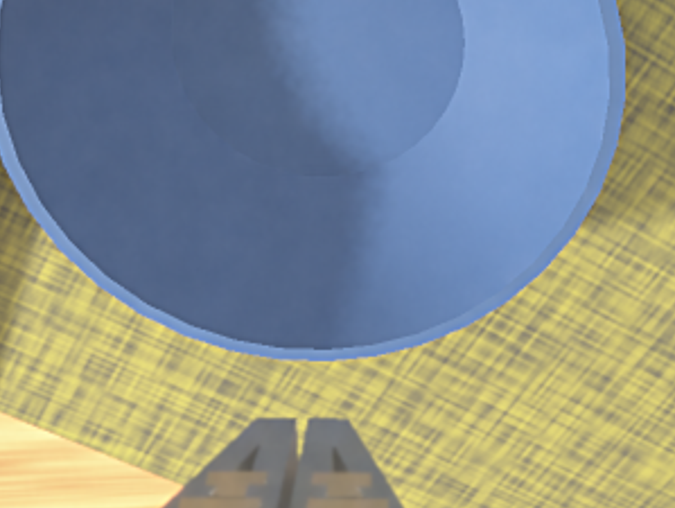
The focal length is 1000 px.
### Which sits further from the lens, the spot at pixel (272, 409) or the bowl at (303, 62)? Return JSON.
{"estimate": "spot at pixel (272, 409)"}

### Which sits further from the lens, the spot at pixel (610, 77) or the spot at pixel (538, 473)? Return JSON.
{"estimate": "spot at pixel (538, 473)"}

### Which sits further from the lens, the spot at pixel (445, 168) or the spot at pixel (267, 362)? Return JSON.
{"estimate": "spot at pixel (267, 362)"}

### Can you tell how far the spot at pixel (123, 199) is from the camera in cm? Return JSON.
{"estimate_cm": 21}

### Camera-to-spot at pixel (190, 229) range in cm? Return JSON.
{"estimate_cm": 22}

